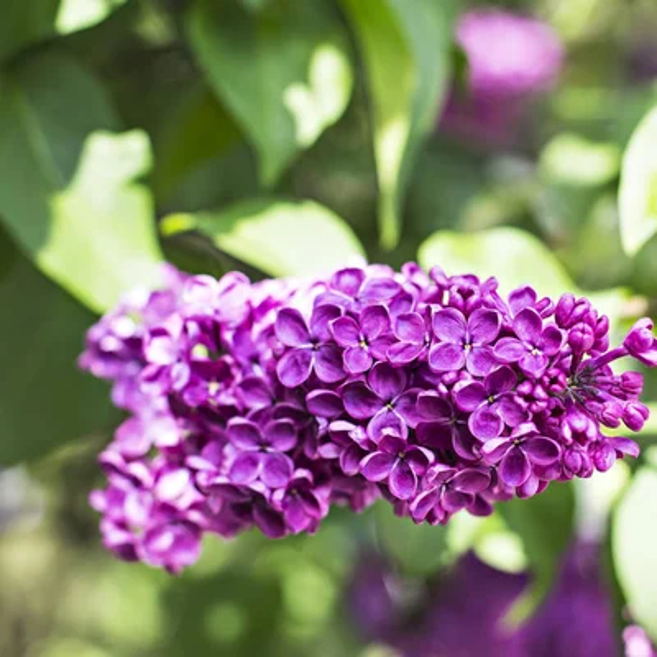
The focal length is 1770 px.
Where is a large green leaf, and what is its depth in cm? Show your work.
Location: (508, 263)
Edge pixels: (424, 240), (624, 296)
Apparent size = √((624 - 424)² + (296 - 240)²) = 208 px
Real size ≈ 5.9 cm
Depth = focal length × real size / apparent size = 1770 × 5.9 / 208 = 50.2 cm
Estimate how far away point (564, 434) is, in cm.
37.5
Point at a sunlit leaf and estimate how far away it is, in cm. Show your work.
Location: (276, 235)
Edge pixels: (165, 219), (362, 248)
Apparent size = √((362 - 165)² + (248 - 219)²) = 199 px
Real size ≈ 5.5 cm
Depth = focal length × real size / apparent size = 1770 × 5.5 / 199 = 48.9 cm
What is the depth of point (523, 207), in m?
0.658
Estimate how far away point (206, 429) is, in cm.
42.4
